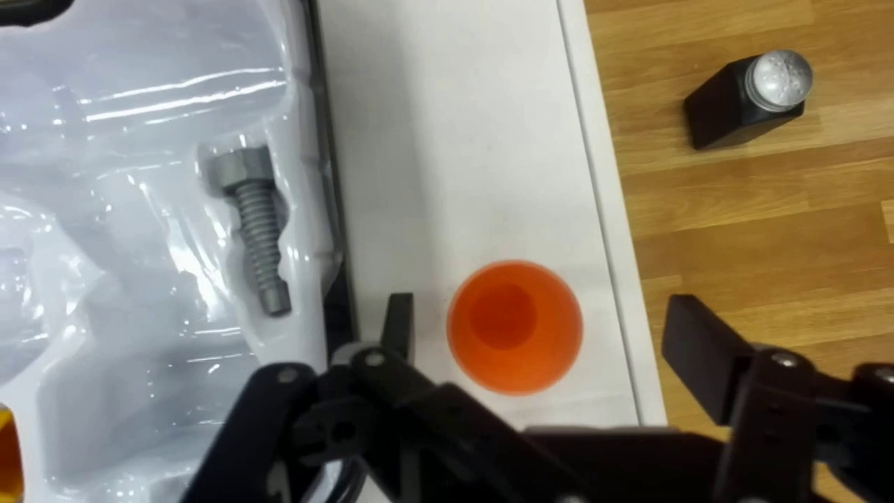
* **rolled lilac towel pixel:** rolled lilac towel not visible
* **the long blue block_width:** no long blue block in view
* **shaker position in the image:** [747, 98]
